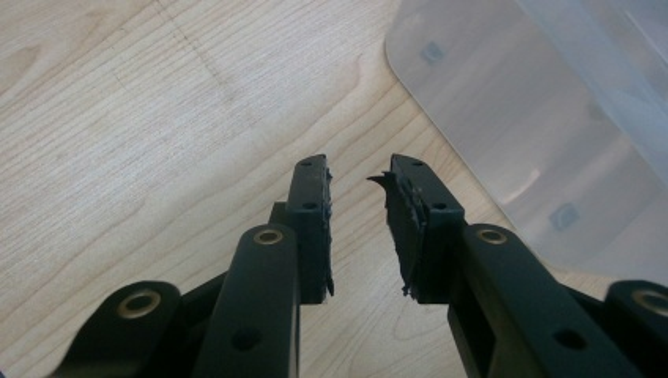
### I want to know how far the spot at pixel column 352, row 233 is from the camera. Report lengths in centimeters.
17.6

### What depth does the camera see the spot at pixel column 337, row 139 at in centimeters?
18.2

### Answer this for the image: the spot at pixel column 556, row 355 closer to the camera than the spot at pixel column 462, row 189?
yep

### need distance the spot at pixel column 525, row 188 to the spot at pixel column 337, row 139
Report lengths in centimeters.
10.8

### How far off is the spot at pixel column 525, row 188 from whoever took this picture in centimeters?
19.0

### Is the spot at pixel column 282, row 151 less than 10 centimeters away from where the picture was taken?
nope

